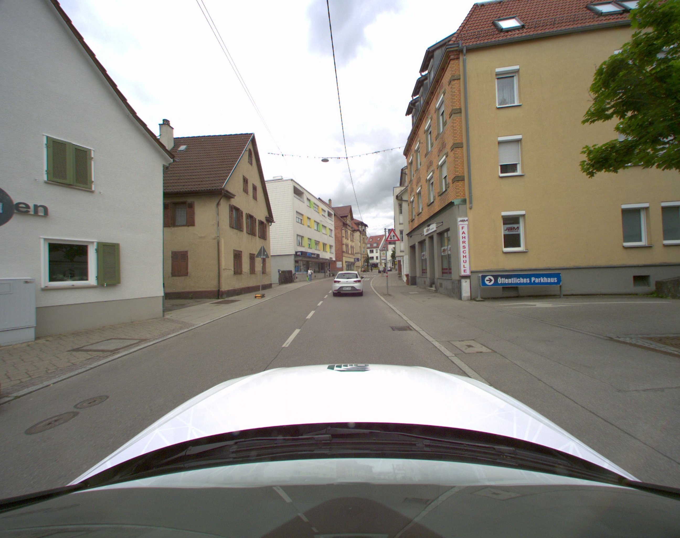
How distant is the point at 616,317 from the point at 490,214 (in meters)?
6.02

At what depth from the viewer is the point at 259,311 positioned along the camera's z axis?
32.3 ft

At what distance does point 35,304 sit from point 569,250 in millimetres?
17105

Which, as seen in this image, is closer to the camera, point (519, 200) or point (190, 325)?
point (190, 325)

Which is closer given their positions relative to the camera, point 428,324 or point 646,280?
point 428,324

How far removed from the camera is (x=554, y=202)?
35.0ft

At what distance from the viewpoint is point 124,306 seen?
24.8 feet

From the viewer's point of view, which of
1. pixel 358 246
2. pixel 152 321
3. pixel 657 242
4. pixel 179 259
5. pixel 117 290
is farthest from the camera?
pixel 358 246

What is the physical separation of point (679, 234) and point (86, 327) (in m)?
20.8

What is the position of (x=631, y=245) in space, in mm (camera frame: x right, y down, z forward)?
(11548, -863, 10245)

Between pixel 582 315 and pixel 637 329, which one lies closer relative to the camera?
pixel 637 329

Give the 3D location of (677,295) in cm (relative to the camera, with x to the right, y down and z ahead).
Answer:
(1216, 101, 930)

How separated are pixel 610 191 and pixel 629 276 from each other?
3491 millimetres

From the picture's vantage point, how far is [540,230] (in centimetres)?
1074

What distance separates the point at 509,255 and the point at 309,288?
46.5 feet

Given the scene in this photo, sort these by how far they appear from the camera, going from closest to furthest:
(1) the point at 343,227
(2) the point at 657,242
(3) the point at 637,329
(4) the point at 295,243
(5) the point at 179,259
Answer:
(3) the point at 637,329 < (2) the point at 657,242 < (5) the point at 179,259 < (4) the point at 295,243 < (1) the point at 343,227

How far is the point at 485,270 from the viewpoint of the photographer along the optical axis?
1097 cm

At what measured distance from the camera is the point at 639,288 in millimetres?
10150

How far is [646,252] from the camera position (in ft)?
33.4

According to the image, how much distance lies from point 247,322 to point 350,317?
10.4 feet

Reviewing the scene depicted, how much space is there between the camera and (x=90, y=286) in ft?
22.7

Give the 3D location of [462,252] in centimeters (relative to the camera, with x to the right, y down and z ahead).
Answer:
(512, -64, 1106)

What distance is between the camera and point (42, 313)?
6.06 metres
